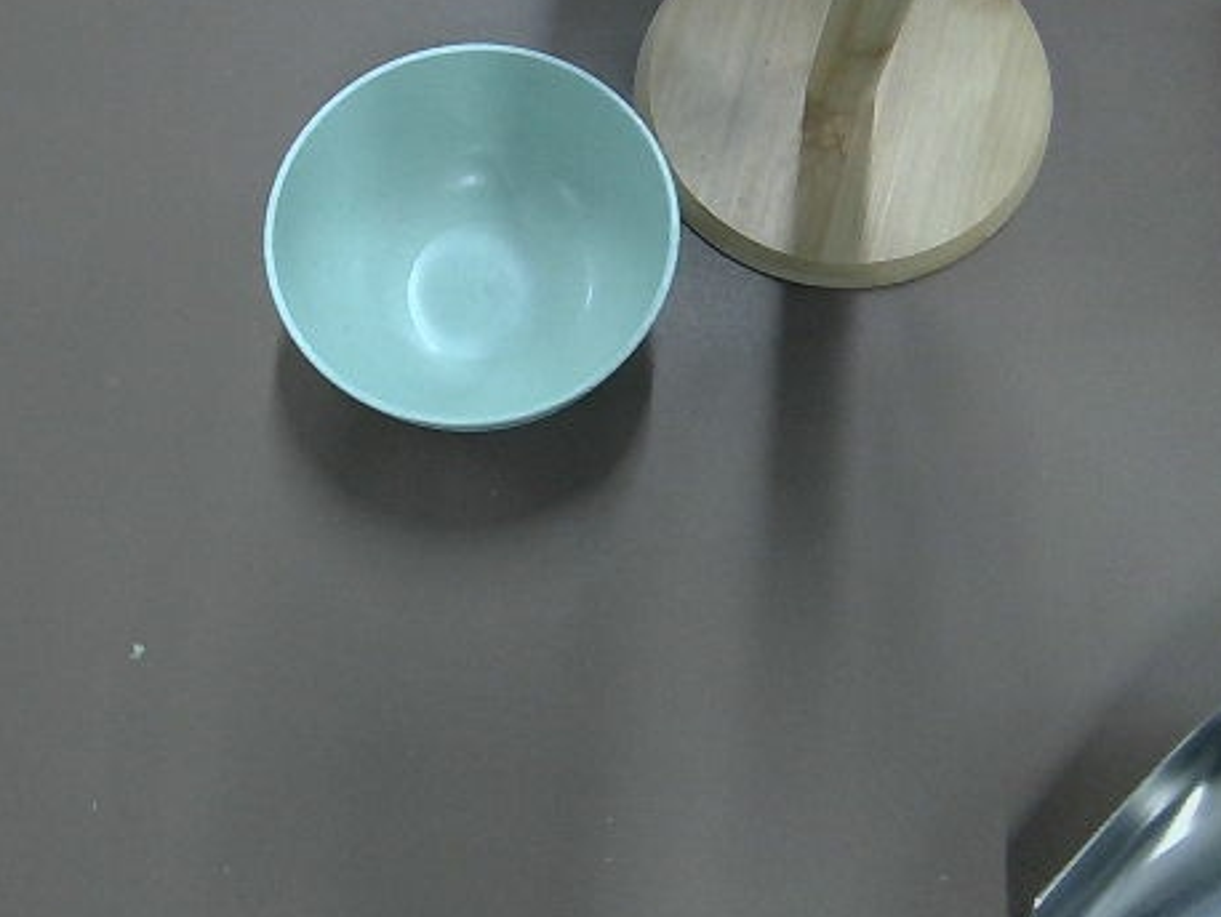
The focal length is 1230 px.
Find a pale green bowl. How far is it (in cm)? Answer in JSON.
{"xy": [470, 233], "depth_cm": 44.2}
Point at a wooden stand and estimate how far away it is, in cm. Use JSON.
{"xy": [849, 102], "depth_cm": 43.5}
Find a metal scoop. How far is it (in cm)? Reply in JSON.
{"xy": [1195, 899], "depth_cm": 36.2}
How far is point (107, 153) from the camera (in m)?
0.474
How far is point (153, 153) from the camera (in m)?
0.473
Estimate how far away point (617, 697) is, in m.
0.408
